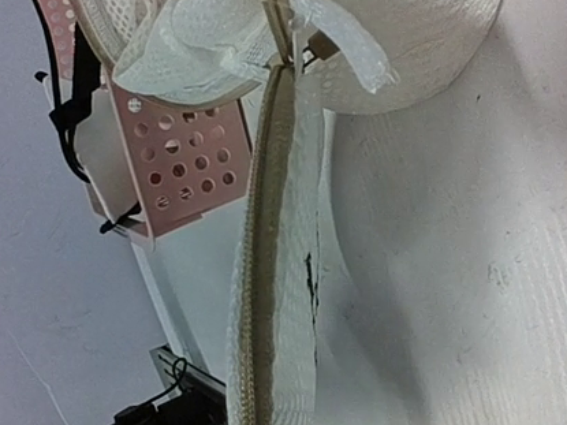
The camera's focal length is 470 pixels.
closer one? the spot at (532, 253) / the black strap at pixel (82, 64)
spot at (532, 253)
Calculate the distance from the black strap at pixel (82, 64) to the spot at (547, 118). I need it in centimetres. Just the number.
22.9
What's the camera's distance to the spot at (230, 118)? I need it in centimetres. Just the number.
29.1
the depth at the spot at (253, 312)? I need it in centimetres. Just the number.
8.5
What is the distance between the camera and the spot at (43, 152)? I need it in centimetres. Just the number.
70.1
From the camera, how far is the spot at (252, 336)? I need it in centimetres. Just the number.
8.4
